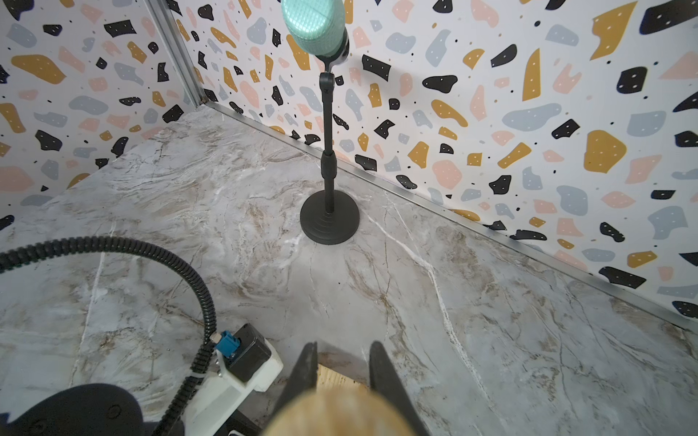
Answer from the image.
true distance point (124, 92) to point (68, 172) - 20.6 cm.
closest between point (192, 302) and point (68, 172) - Point (192, 302).
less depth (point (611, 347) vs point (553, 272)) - Point (611, 347).
